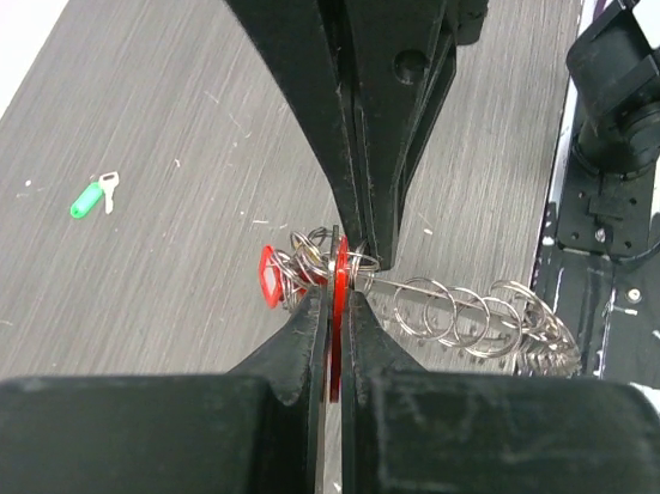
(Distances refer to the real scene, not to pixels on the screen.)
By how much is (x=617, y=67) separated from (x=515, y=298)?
0.634 ft

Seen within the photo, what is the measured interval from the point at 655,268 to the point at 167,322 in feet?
1.463

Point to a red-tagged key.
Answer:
[335, 343]

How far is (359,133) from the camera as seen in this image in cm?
12.8

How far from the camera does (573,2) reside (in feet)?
1.596

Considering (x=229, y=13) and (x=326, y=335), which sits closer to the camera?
(x=326, y=335)

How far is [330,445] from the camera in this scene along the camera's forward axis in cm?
39.6

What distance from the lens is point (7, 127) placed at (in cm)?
63.7

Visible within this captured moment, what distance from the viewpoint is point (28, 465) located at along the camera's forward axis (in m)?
0.031

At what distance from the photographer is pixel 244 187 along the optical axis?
1.665ft

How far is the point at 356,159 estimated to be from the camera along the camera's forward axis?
13.5 cm

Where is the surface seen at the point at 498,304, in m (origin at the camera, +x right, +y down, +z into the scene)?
(0.144, 0.049, 0.398)

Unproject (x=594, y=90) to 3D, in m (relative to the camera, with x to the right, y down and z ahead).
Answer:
(0.183, -0.108, 0.318)

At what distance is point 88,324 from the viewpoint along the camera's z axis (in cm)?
49.8

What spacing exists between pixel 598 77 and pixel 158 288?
1.421ft

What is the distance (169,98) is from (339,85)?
52.7 cm

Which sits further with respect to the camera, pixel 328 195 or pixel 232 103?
pixel 232 103

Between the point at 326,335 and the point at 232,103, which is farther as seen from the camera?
the point at 232,103
